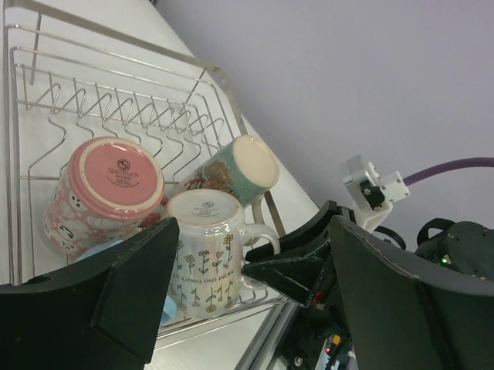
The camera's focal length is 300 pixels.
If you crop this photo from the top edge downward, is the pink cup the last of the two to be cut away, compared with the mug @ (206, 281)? no
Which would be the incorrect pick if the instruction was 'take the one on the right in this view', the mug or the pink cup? the pink cup
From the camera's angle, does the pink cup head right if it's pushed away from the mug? no
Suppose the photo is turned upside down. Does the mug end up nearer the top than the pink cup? yes
